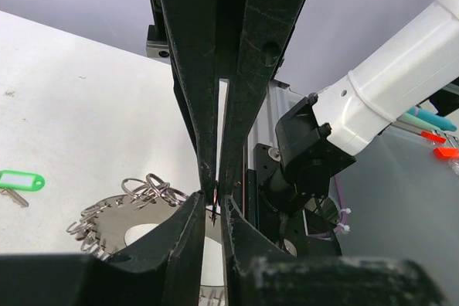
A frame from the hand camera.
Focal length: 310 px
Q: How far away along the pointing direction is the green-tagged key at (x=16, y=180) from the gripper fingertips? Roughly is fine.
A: Roughly 4 in.
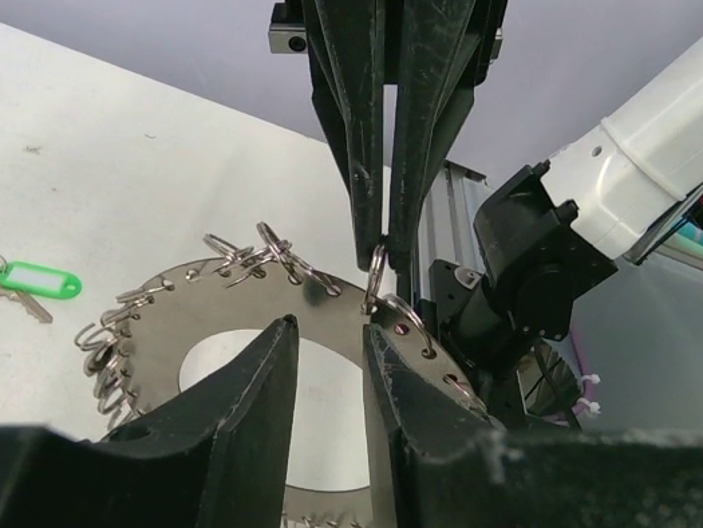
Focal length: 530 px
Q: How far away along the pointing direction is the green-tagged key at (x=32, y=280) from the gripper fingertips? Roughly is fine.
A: Roughly 5 in.
